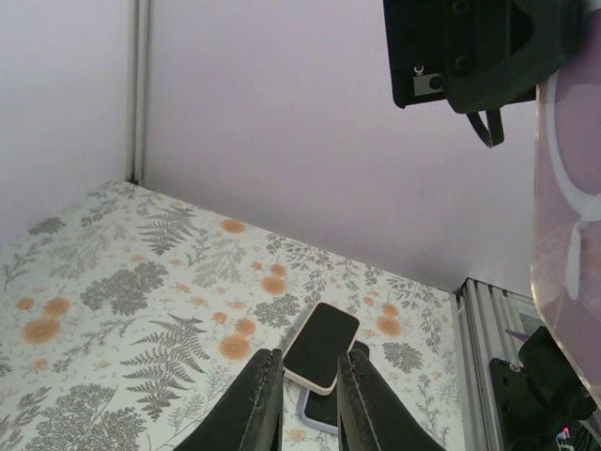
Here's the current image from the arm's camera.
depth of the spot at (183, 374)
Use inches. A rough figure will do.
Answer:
20 inches
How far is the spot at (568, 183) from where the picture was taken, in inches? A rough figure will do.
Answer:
4 inches
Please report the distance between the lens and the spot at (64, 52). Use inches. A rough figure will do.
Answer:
24 inches
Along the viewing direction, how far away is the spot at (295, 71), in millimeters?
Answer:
707 millimeters
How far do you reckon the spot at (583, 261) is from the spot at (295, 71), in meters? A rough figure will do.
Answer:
0.67 meters
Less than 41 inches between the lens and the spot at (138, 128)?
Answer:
yes
